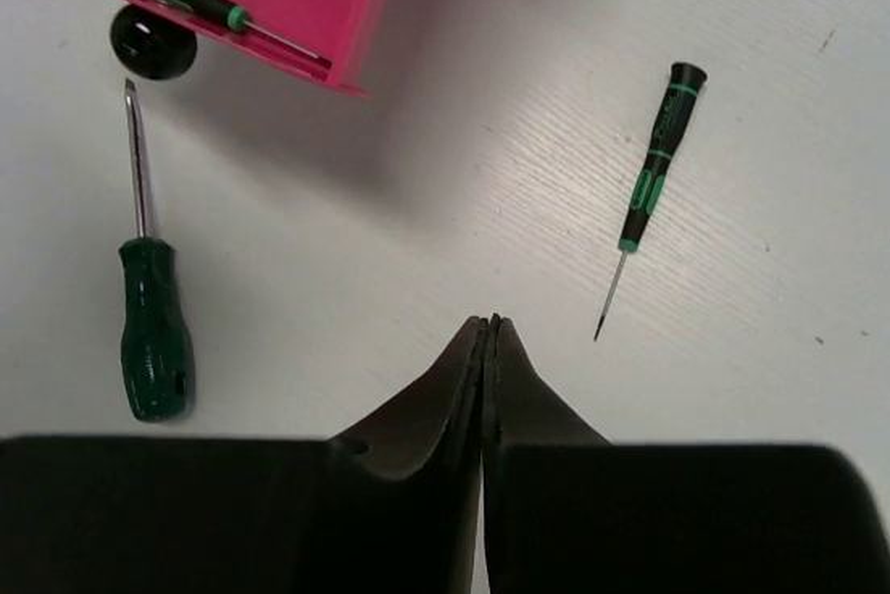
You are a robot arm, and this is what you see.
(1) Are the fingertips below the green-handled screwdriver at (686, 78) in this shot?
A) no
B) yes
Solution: B)
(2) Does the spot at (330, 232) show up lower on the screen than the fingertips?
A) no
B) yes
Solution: A)
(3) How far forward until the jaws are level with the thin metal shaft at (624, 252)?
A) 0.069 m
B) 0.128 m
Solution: B)
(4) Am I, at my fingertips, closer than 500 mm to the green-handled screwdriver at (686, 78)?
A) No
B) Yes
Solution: B)
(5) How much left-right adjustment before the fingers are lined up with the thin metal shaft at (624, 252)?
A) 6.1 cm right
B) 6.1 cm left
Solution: A)
